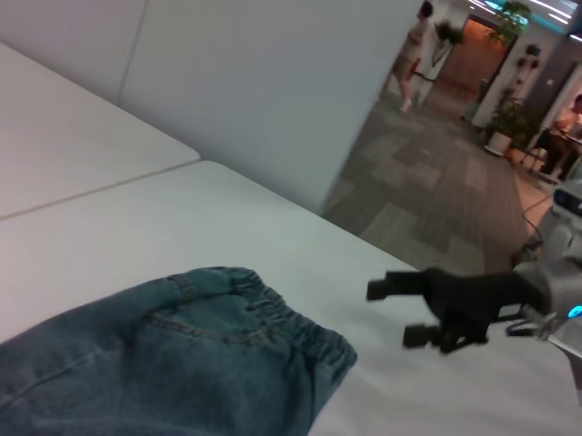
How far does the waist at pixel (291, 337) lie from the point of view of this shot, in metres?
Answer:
0.503
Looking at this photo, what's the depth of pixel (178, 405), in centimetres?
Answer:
39.3
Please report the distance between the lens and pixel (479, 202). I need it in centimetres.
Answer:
396.3
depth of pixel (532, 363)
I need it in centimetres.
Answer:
67.0
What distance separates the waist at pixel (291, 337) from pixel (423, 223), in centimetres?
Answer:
268.1
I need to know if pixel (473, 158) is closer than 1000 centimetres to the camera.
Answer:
yes
